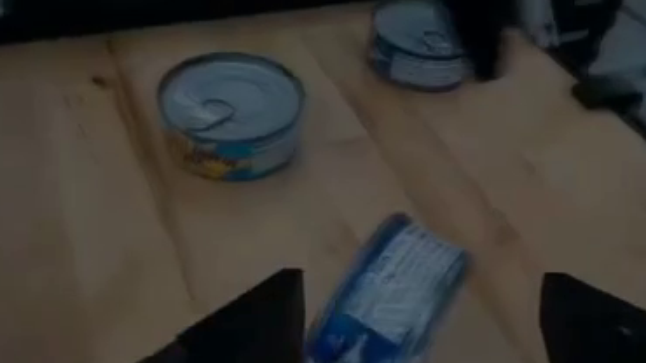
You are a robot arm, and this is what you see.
Operator: How much space is there between your fingertips and the tipped can located at (377,316), in cm? Round it. Just the number.
Robot: 9
